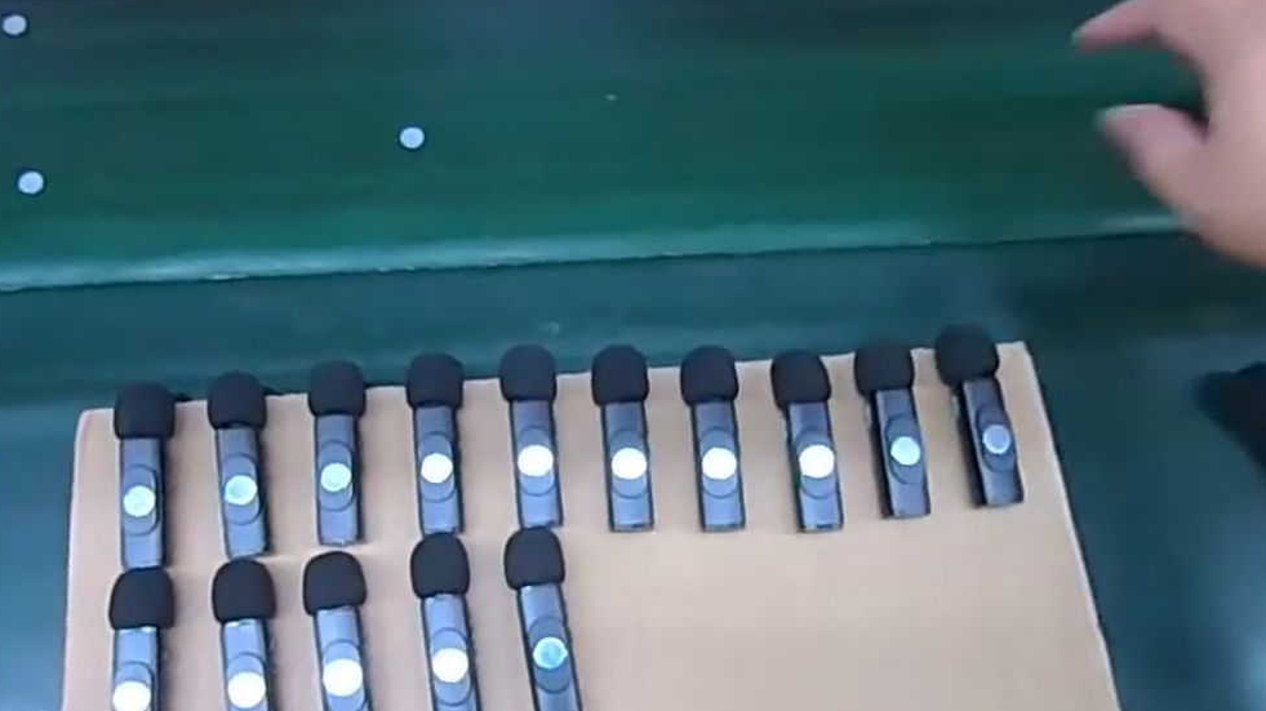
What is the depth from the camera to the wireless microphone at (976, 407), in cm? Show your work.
Opposite edges: (961, 326), (996, 508)
Actual size parallel to the image plane ≈ 6.6 cm
Apparent size = √((996 − 961)² + (508 − 326)²) = 185 px
Focal length ≈ 980 px
Depth = focal length × actual size ÷ apparent size = 980 × 6.6 ÷ 185 = 35.0 cm
